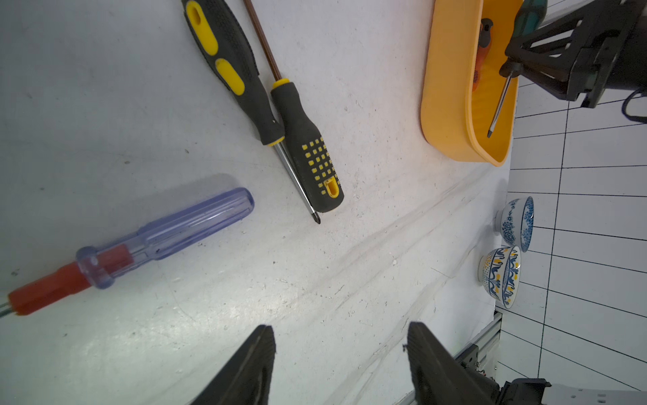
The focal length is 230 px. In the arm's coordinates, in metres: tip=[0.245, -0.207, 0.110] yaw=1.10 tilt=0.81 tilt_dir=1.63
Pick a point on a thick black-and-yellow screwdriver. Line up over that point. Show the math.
Thick black-and-yellow screwdriver: pixel (304, 141)
Where the gripper would land: (245, 268)
Error right in the picture ~ 0.035 m
Error up in the picture ~ 0.085 m
Picture right, in the arm's axes = (cos(yaw), sin(yaw)) = (cos(1.10), sin(1.10)) = (0.454, 0.891)
Picture up, in the arm's axes = (-sin(yaw), cos(yaw)) = (-0.891, 0.454)
Move = error right * picture right + error up * picture up = 0.035 * (0.454, 0.891) + 0.085 * (-0.891, 0.454) = (-0.060, 0.070) m
New position = tip + move = (0.245, -0.207) + (-0.060, 0.070) = (0.185, -0.137) m
Distance to move = sqrt((-0.060)**2 + 0.070**2) = 0.092 m
Lined up to begin with (within 0.02 m)? 0.092 >= 0.02, so no
